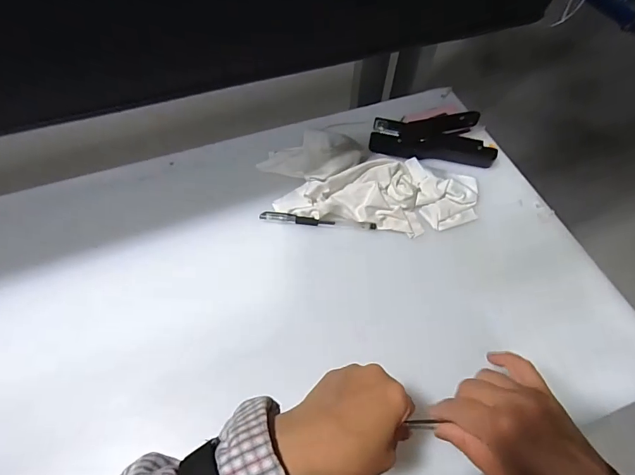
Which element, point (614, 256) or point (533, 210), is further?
point (614, 256)

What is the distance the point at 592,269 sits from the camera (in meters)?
0.49

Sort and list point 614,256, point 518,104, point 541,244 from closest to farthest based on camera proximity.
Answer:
point 541,244 → point 614,256 → point 518,104

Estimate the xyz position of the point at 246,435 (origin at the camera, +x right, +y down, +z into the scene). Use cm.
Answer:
(-4.4, 12.2, 25.3)

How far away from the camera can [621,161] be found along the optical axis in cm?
200.6

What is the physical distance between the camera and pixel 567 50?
1930 millimetres

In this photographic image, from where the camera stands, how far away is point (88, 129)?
1.41m

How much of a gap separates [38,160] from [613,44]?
2.44m

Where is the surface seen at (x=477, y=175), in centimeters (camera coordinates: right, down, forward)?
(22.3, -8.7, 57.2)

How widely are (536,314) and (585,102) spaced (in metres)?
2.01

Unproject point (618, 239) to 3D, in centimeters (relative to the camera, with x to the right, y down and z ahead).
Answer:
(138.3, 1.0, 189.3)

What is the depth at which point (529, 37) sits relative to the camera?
192.1cm

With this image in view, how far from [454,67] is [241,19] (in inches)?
71.49

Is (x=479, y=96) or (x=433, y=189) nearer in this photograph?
(x=433, y=189)

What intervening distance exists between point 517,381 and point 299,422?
0.581 ft

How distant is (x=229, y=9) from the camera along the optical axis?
0.50 m

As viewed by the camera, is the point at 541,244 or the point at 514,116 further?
the point at 514,116

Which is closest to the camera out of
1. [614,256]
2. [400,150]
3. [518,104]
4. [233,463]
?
[233,463]

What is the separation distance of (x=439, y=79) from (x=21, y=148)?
5.950 ft

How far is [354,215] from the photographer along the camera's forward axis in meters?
0.53

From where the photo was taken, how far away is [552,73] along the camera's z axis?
1.98 metres

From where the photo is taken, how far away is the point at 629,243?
186.6 cm

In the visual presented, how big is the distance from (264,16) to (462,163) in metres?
0.33
